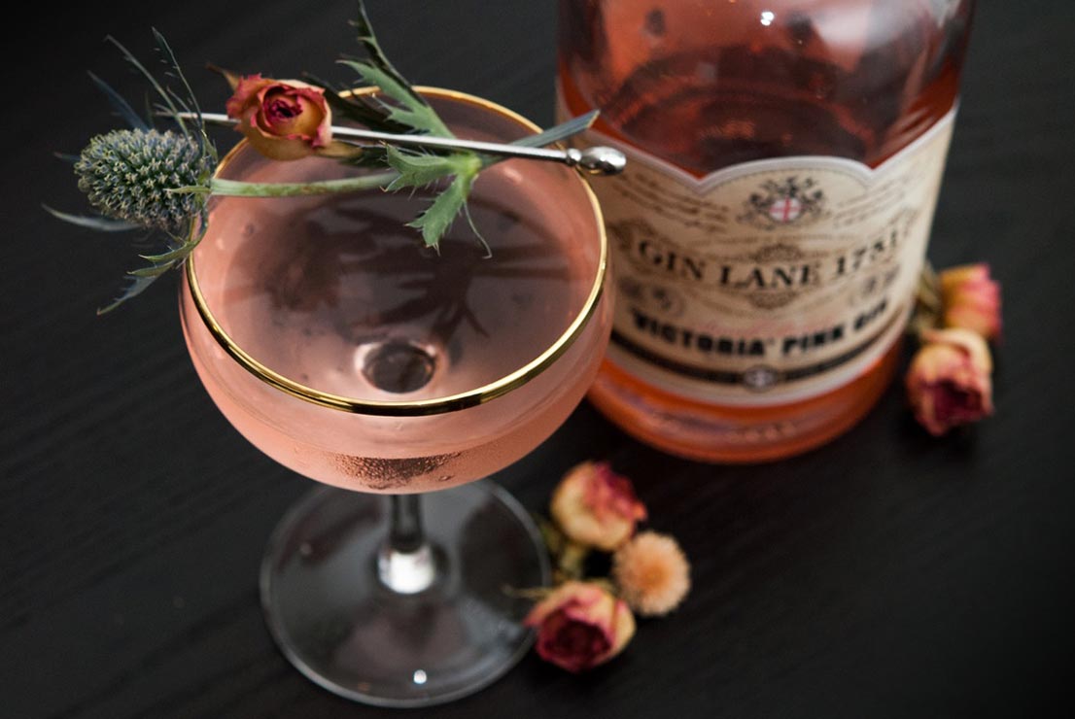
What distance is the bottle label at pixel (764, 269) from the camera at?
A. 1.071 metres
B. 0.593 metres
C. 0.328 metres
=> B
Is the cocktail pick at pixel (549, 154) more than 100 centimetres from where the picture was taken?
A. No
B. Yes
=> A
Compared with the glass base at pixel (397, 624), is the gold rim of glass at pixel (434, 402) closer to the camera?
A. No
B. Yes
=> B
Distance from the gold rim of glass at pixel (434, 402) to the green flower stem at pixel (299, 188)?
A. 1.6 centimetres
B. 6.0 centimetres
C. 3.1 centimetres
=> B
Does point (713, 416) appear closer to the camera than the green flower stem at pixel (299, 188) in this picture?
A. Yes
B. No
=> B
